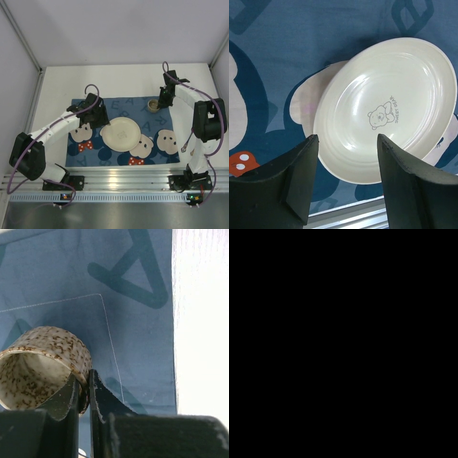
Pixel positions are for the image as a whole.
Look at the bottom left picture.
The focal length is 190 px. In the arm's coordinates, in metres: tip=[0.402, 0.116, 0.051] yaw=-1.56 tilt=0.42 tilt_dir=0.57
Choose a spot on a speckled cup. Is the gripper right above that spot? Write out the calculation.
Speckled cup: pixel (44, 350)
Spot straight below the gripper: (93, 353)
Offset right in the picture ≈ -0.020 m
Offset up in the picture ≈ 0.032 m
Picture right, in the arm's axes = (cos(yaw), sin(yaw)) = (cos(-1.56), sin(-1.56)) = (0.011, -1.000)
Picture up, in the arm's axes = (-sin(yaw), cos(yaw)) = (1.000, 0.011)
Move = offset right * picture right + offset up * picture up = -0.020 * (0.011, -1.000) + 0.032 * (1.000, 0.011) = (0.032, 0.020) m
Target = tip + move = (0.402, 0.116) + (0.032, 0.020) = (0.434, 0.136) m
Distance to move = sqrt(0.032^2 + 0.020^2) = 0.038 m
Lined up (within 0.02 m)? 0.038 >= 0.02, so no
